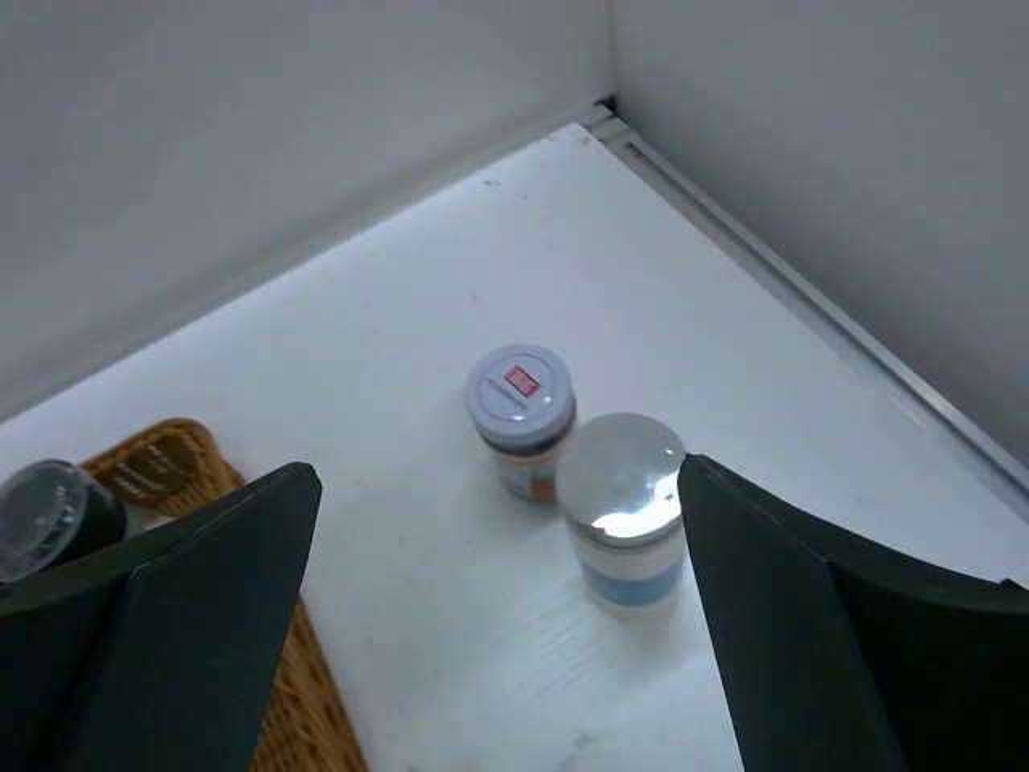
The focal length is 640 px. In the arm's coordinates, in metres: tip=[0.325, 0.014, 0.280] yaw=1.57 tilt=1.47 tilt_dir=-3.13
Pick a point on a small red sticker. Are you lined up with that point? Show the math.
Small red sticker: at (521, 383)
Where the gripper would land if lowered vertically: (610, 676)
Offset right in the image ≈ -0.026 m
Offset up in the image ≈ 0.140 m
Image right, in the arm's axes = (cos(yaw), sin(yaw)) = (cos(1.57), sin(1.57)) = (0.001, 1.000)
Image up, in the arm's axes = (-sin(yaw), cos(yaw)) = (-1.000, 0.001)
Move = offset right · image right + offset up · image up = -0.026 · (0.001, 1.000) + 0.140 · (-1.000, 0.001) = (-0.140, -0.026) m
New position = tip + move = (0.325, 0.014) + (-0.140, -0.026) = (0.185, -0.012) m
Distance to move = √((-0.140)² + (-0.026)²) = 0.142 m
Lined up (within 0.02 m)? 0.142 ≥ 0.02, so no
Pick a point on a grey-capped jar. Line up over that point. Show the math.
Grey-capped jar: at (521, 433)
Where the gripper would land if lowered vertically: (610, 676)
Offset right in the image ≈ -0.027 m
Offset up in the image ≈ 0.108 m
Image right, in the arm's axes = (cos(yaw), sin(yaw)) = (cos(1.57), sin(1.57)) = (0.001, 1.000)
Image up, in the arm's axes = (-sin(yaw), cos(yaw)) = (-1.000, 0.001)
Move = offset right · image right + offset up · image up = -0.027 · (0.001, 1.000) + 0.108 · (-1.000, 0.001) = (-0.108, -0.027) m
New position = tip + move = (0.325, 0.014) + (-0.108, -0.027) = (0.217, -0.013) m
Distance to move = √((-0.108)² + (-0.027)²) = 0.111 m
Lined up before moving (within 0.02 m)? 0.111 ≥ 0.02, so no
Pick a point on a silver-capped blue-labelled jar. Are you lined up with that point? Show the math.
Silver-capped blue-labelled jar: at (626, 502)
Where the gripper would land if lowered vertically: (610, 676)
Offset right in the image ≈ 0.026 m
Offset up in the image ≈ 0.039 m
Image right, in the arm's axes = (cos(yaw), sin(yaw)) = (cos(1.57), sin(1.57)) = (0.001, 1.000)
Image up, in the arm's axes = (-sin(yaw), cos(yaw)) = (-1.000, 0.001)
Move = offset right · image right + offset up · image up = 0.026 · (0.001, 1.000) + 0.039 · (-1.000, 0.001) = (-0.039, 0.026) m
New position = tip + move = (0.325, 0.014) + (-0.039, 0.026) = (0.286, 0.040) m
Distance to move = √((-0.039)² + 0.026²) = 0.047 m
Lined up (within 0.02 m)? 0.047 ≥ 0.02, so no
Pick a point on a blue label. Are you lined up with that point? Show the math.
Blue label: at (629, 573)
Where the gripper would land if lowered vertically: (610, 676)
Offset right in the image ≈ 0.022 m
Offset up in the image ≈ 0.025 m
Image right, in the arm's axes = (cos(yaw), sin(yaw)) = (cos(1.57), sin(1.57)) = (0.001, 1.000)
Image up, in the arm's axes = (-sin(yaw), cos(yaw)) = (-1.000, 0.001)
Move = offset right · image right + offset up · image up = 0.022 · (0.001, 1.000) + 0.025 · (-1.000, 0.001) = (-0.025, 0.022) m
New position = tip + move = (0.325, 0.014) + (-0.025, 0.022) = (0.300, 0.036) m
Distance to move = √((-0.025)² + 0.022²) = 0.033 m
Lined up (within 0.02 m)? 0.033 ≥ 0.02, so no
